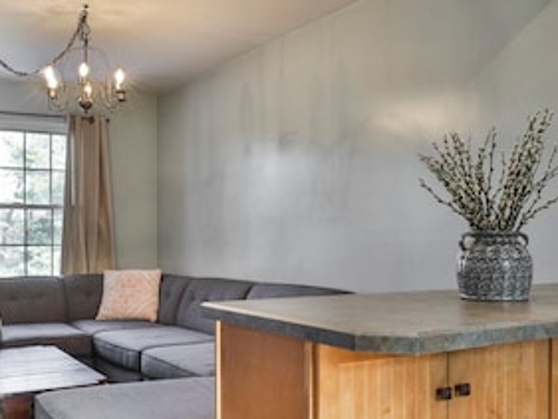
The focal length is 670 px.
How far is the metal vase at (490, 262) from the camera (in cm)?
178.5
